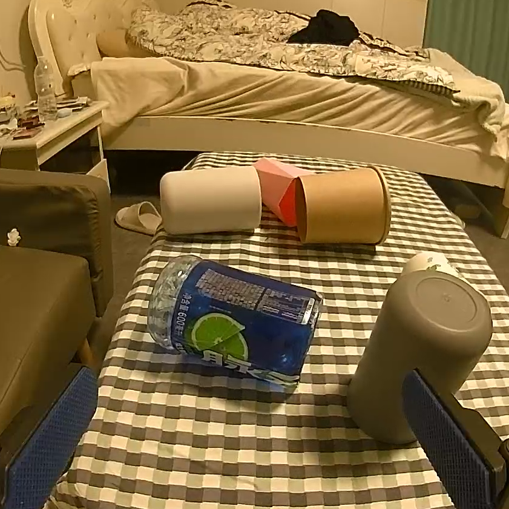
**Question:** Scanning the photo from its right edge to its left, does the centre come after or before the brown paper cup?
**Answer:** after

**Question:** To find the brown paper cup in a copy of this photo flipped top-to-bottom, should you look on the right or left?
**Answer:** right

